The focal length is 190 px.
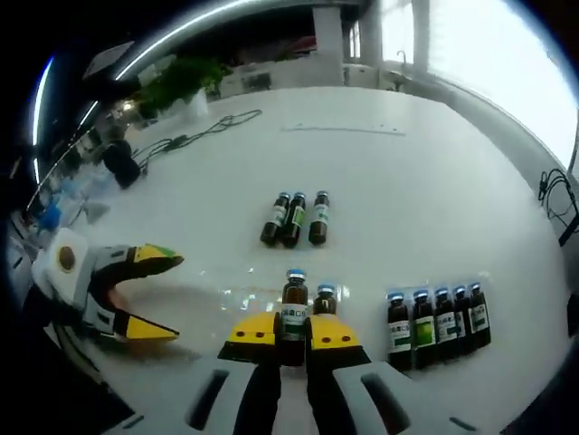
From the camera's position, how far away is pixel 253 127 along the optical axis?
448 mm

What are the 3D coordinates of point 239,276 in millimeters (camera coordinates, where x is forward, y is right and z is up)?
(182, -61, -55)

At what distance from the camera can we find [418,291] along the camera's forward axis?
0.135m

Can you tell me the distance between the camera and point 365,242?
0.194 metres

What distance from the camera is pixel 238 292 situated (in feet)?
0.559

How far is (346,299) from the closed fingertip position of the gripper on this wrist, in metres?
0.045

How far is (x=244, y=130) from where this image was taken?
444 mm

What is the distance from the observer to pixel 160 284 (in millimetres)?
177

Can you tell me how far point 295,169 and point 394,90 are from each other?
227.5 cm

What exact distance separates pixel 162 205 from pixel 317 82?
1.103m

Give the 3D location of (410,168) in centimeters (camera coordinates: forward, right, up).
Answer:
(27.5, 18.7, 9.1)

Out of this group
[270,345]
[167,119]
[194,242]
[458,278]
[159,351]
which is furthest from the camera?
[167,119]

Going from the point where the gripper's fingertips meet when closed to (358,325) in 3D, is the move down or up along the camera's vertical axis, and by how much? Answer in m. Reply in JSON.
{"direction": "down", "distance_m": 0.032}

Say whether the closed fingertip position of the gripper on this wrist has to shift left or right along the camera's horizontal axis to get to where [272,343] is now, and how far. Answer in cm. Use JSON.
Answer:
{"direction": "left", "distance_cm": 2.3}

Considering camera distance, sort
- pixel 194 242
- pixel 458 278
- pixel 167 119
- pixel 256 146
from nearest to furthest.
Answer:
pixel 458 278 → pixel 194 242 → pixel 256 146 → pixel 167 119

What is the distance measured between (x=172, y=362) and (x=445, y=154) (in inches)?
21.94

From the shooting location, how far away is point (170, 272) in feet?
0.617

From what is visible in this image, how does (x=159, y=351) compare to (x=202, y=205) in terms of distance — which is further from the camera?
(x=202, y=205)

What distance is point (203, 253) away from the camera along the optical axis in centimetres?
20.4

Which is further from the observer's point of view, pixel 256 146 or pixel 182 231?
pixel 256 146

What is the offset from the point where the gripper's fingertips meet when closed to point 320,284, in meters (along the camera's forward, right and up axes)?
(0.042, 0.008, -0.002)

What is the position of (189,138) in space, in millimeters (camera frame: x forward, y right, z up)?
(478, -340, 259)

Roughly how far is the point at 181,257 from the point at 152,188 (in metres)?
0.294

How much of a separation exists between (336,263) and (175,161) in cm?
44.9

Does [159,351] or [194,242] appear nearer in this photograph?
[159,351]

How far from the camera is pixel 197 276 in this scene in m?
0.183

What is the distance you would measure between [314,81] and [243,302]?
1212 mm
